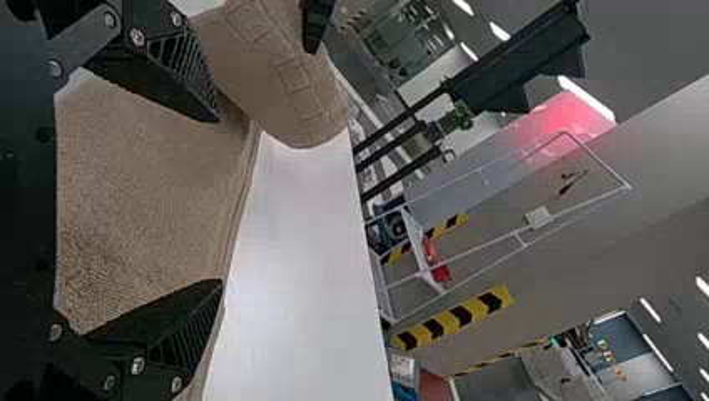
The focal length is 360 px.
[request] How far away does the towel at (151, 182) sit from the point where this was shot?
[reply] Around 1.0 feet.
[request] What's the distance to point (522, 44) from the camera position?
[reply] Estimated at 6.0 feet.
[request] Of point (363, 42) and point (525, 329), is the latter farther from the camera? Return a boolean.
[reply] False
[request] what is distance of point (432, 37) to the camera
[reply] Looks like 22.7 feet.
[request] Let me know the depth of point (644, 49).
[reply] Approximately 12.7 feet.
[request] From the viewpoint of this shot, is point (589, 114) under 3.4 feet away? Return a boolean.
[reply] False
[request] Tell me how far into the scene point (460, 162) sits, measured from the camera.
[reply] Roughly 9.1 feet.
